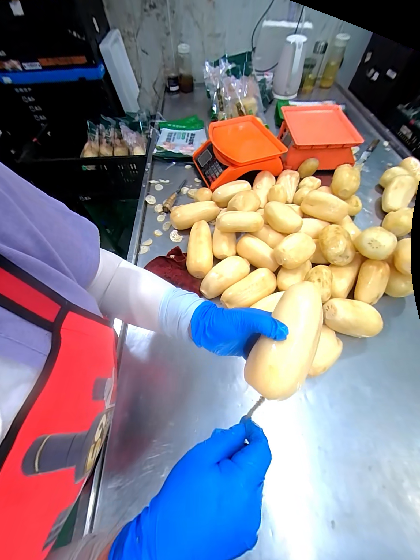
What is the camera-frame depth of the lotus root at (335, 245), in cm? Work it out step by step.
Edges: (337, 224), (337, 265)
Actual size across the view ≈ 10.9 cm
Apparent size = 265 - 224 = 41 px
Focal length ≈ 200 px
Depth = focal length · actual size / apparent size = 200 · 10.9 / 41 = 53.2 cm
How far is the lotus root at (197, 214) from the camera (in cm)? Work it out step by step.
Edges: (170, 222), (217, 206)
Actual size across the view ≈ 16.4 cm
Apparent size = √((217 - 170)² + (222 - 206)²) = 50 px
Depth = focal length · actual size / apparent size = 200 · 16.4 / 50 = 65.6 cm
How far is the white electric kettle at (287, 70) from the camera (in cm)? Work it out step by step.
Edges: (296, 34), (282, 99)
Actual size across the view ≈ 36.8 cm
Apparent size = √((296 - 282)² + (99 - 34)²) = 66 px
Depth = focal length · actual size / apparent size = 200 · 36.8 / 66 = 111.5 cm
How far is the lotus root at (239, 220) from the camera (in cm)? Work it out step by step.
Edges: (215, 221), (263, 221)
Actual size across the view ≈ 13.9 cm
Apparent size = 263 - 215 = 48 px
Depth = focal length · actual size / apparent size = 200 · 13.9 / 48 = 57.9 cm
